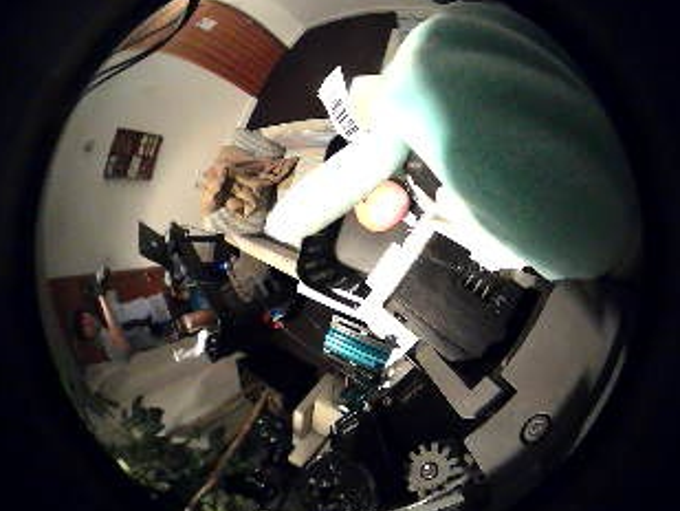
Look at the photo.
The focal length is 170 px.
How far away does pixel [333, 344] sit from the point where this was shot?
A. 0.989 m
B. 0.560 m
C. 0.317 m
B. 0.560 m
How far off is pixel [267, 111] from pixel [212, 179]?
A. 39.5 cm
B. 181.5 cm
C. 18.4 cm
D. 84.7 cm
B. 181.5 cm
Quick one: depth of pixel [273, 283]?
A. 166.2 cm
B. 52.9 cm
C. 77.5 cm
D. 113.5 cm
D. 113.5 cm
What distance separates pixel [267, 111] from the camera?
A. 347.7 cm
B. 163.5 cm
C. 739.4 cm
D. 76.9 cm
B. 163.5 cm
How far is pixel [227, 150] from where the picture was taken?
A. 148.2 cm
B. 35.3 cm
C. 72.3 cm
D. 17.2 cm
C. 72.3 cm
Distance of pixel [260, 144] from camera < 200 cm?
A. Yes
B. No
A. Yes
